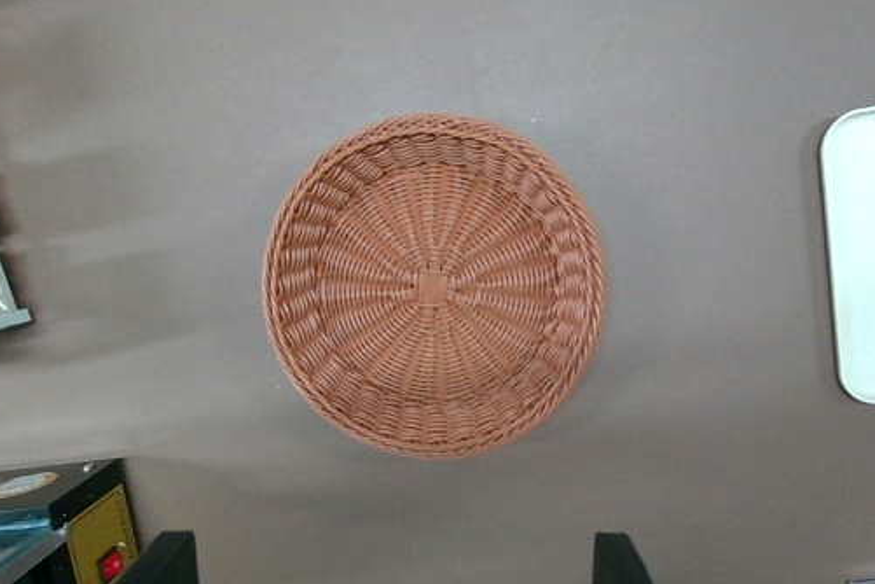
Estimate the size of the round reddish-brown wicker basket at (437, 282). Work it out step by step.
Actual size ≈ 29.2 cm
Edge pixels: (434, 114), (434, 457)
Size in pixels = 457 - 114 = 343 px
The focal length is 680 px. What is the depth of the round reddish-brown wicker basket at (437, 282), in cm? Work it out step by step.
Distance from the camera = focal length · actual size / size in pixels = 680 · 29.2 / 343 = 57.9 cm
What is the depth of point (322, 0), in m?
0.596
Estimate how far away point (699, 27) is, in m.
0.585
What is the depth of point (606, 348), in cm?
63.2
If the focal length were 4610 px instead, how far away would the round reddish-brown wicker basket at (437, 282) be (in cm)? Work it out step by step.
Distance from the camera = focal length · actual size / size in pixels = 4610 · 29.2 / 343 = 392.5 cm
